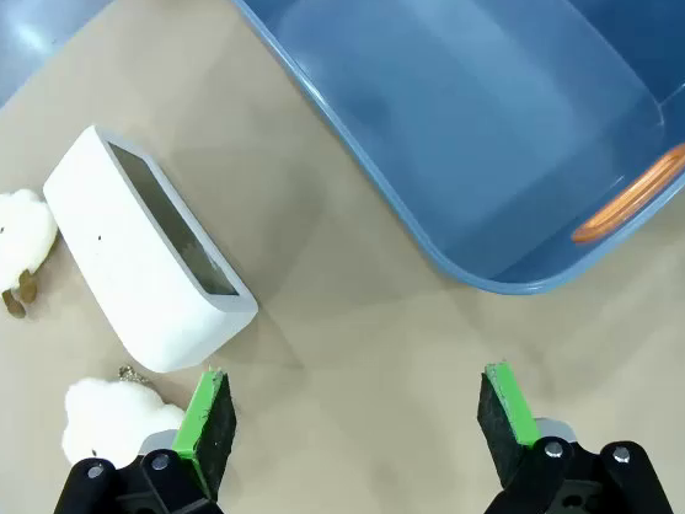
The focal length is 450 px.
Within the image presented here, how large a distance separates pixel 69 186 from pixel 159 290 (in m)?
0.083

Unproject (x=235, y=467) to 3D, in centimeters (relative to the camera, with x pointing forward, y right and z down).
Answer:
(24.3, -6.5, 12.6)

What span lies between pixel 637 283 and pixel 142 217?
0.271 meters

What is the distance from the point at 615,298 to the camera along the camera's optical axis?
22.4 cm

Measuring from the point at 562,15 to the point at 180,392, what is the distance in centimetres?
34.6

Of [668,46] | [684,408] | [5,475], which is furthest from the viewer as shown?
[5,475]

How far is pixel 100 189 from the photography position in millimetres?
199

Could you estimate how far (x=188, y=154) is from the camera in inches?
10.72

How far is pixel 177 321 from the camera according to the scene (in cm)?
18.6

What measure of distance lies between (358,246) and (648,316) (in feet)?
0.588

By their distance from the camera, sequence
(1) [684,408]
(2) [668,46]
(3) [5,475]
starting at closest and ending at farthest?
(2) [668,46] < (1) [684,408] < (3) [5,475]

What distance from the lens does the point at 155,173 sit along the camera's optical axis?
253 millimetres

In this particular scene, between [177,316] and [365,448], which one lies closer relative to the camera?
[177,316]

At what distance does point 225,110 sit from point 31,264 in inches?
6.91

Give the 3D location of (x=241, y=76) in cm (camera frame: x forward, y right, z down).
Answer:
(27.4, -6.7, -11.9)

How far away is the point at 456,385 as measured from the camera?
23.1 cm

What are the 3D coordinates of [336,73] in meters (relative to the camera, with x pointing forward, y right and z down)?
(0.257, -0.004, -0.112)

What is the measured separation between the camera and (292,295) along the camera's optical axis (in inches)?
9.87

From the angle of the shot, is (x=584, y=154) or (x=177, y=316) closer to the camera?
(x=177, y=316)

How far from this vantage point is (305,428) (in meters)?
0.240

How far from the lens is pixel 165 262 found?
189mm

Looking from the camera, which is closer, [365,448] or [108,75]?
[365,448]

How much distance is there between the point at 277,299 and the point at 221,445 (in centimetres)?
13.3
